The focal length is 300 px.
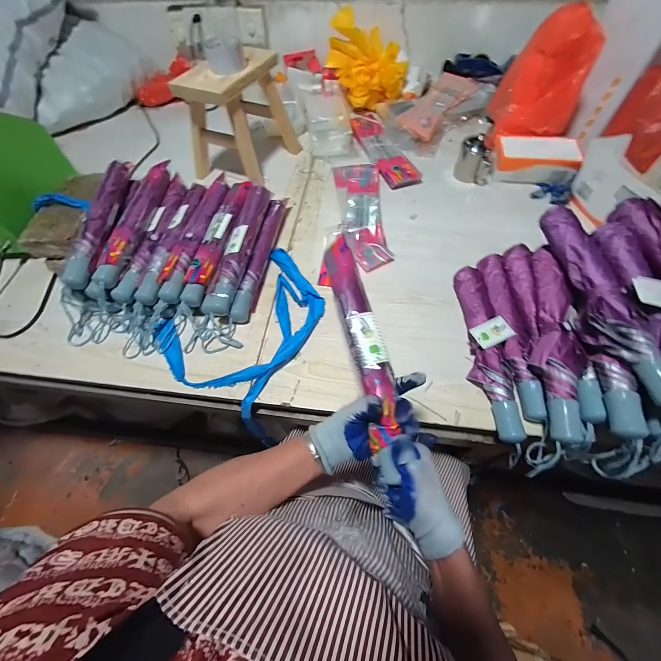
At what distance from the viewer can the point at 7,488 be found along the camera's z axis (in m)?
1.156

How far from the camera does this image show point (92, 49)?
37.14 inches

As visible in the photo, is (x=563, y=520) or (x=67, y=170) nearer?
(x=67, y=170)

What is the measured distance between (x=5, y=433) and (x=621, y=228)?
6.574 ft

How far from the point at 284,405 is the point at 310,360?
0.093 m

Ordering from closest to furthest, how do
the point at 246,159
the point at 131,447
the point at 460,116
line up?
1. the point at 246,159
2. the point at 460,116
3. the point at 131,447

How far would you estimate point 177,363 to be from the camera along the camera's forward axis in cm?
55.8

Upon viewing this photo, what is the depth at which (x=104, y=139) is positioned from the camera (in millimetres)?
979

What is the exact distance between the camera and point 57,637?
0.151m

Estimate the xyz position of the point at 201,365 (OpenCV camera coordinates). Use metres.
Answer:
(-0.243, 0.067, 0.571)

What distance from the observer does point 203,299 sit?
23.20 inches

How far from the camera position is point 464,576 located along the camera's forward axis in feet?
0.990

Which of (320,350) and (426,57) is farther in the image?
(426,57)

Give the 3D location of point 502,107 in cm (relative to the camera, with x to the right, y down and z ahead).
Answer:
(45.0, -58.3, 79.5)

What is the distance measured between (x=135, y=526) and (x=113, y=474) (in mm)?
1235

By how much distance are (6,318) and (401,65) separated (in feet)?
3.886

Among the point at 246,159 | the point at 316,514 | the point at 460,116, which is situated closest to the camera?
the point at 316,514

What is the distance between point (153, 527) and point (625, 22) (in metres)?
1.191

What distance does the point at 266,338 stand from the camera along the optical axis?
1.928 ft

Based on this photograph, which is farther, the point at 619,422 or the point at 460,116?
the point at 460,116

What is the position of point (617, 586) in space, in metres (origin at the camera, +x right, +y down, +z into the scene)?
(0.892, 0.794, 0.945)

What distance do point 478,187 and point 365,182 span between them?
0.299m

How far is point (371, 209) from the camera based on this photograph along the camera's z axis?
2.484 feet
